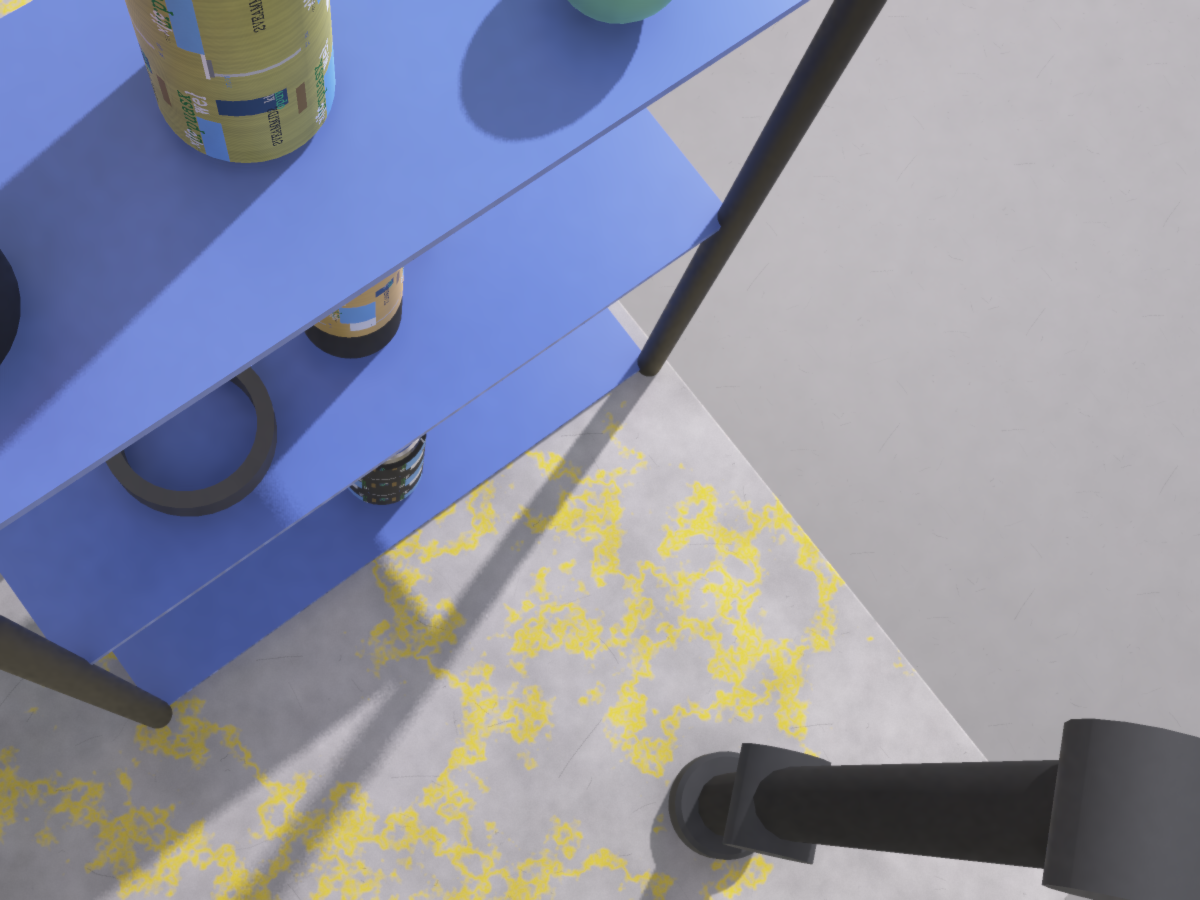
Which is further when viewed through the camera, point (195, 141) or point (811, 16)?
point (811, 16)

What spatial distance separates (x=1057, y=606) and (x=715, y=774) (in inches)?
35.63

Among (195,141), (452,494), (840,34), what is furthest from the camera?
(452,494)

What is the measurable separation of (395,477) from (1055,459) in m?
1.129

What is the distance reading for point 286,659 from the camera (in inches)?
43.76

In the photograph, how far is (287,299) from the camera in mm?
548

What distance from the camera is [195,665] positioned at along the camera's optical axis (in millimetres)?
1095

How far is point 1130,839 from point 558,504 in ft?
2.190

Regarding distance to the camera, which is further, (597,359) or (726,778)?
(597,359)

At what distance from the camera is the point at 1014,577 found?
1.860m

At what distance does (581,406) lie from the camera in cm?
118.6

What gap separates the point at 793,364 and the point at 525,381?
0.770 metres

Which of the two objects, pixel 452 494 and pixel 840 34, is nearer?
pixel 840 34

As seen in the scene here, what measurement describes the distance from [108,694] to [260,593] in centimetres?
26.9

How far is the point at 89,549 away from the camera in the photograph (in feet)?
2.658

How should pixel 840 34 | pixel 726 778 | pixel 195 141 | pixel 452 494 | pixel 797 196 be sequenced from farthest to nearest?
pixel 797 196, pixel 452 494, pixel 726 778, pixel 840 34, pixel 195 141

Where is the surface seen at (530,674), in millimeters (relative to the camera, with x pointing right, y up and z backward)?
(-54, -173, -1135)

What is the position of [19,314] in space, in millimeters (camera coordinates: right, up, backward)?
(-210, 49, -531)

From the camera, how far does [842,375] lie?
6.213ft

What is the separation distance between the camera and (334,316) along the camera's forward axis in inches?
30.95

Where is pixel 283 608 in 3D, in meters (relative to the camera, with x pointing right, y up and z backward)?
(-0.240, -0.120, -1.114)

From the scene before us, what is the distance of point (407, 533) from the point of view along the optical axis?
3.743ft

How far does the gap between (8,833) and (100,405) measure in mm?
650
